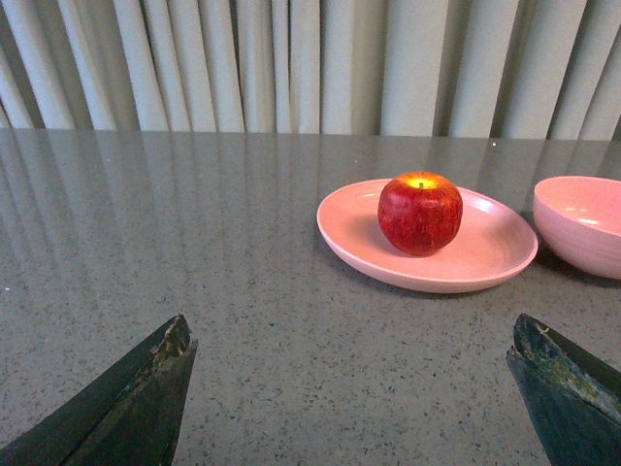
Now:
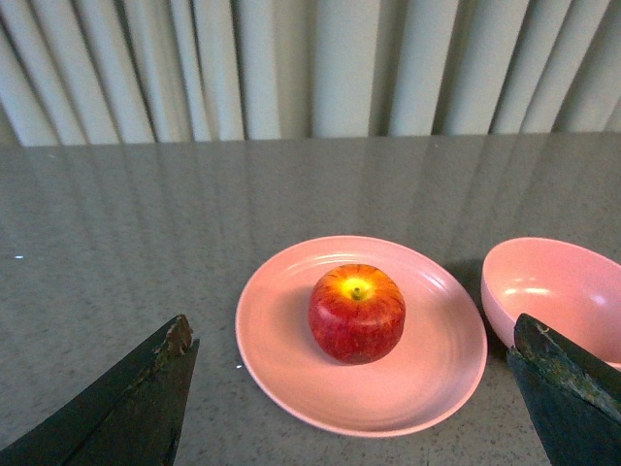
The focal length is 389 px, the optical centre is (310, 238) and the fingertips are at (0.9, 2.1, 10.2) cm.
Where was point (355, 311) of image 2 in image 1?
[420, 192]
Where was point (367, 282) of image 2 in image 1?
[429, 180]
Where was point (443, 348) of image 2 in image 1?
[497, 255]
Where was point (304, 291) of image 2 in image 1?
[372, 215]
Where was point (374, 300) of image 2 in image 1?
[435, 188]
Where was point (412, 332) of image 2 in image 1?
[469, 244]
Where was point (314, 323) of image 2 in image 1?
[384, 209]
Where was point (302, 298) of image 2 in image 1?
[371, 220]
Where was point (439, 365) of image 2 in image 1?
[492, 264]
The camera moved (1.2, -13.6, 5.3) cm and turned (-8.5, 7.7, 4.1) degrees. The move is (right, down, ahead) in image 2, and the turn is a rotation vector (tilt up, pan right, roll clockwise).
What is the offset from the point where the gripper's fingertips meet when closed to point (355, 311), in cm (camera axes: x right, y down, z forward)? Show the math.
Match in image 1: (420, 192)
Lens distortion: small
Corrected for the turn = (420, 192) rotated by (8.5, -7.7, -4.1) degrees = (362, 128)
Parallax in y = 128 - 311 = -183 px
Pixels from centre = 128 - 238 = -110 px
Depth = (focal length · move down - pixels from centre · move ahead) / parallax = (389 · (-13.6) - (-110) · 5.3) / (-183) = (-5290.4 - (-583)) / (-183) = -4707.4 / (-183) = 25.7 cm
Right of the camera = (x - centre x) · depth / focal length = (355 - 310) · 25.7 / 389 = 3.0 cm
Down from the camera = (y - centre y) · depth / focal length = (311 - 238) · 25.7 / 389 = 4.8 cm
From the fingertips = (right, down, depth) - fingertips = (3.0, 4.8, 25.7) - (0.9, 2.1, 10.2) = (2.1, 2.7, 15.5) cm
Between the fingers? no
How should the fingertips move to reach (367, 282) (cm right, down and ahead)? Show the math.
Match in image 1: (429, 180)
Lens distortion: small
Corrected for the turn = (429, 180) rotated by (8.5, -7.7, -4.1) degrees = (370, 115)
Parallax in y = 115 - 282 = -167 px
Pixels from centre = 115 - 238 = -123 px
Depth = (focal length · move down - pixels from centre · move ahead) / parallax = (389 · (-13.6) - (-123) · 5.3) / (-167) = (-5290.4 - (-651.9)) / (-167) = -4638.5 / (-167) = 27.8 cm
Right of the camera = (x - centre x) · depth / focal length = (367 - 310) · 27.8 / 389 = 4.1 cm
Down from the camera = (y - centre y) · depth / focal length = (282 - 238) · 27.8 / 389 = 3.1 cm
From the fingertips = (right, down, depth) - fingertips = (4.1, 3.1, 27.8) - (0.9, 2.1, 10.2) = (3.2, 1.0, 17.6) cm
Between the fingers? no
